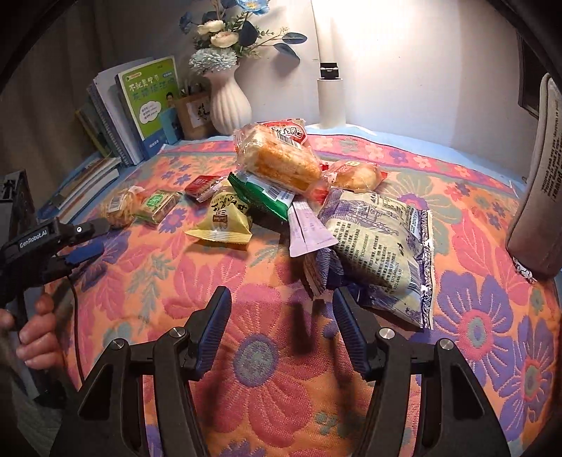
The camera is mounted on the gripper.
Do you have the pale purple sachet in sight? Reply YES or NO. YES
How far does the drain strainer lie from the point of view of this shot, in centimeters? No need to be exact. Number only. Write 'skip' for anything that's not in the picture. skip
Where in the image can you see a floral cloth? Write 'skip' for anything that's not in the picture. (266, 379)
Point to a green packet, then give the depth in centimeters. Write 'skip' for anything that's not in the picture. (266, 193), 19 cm
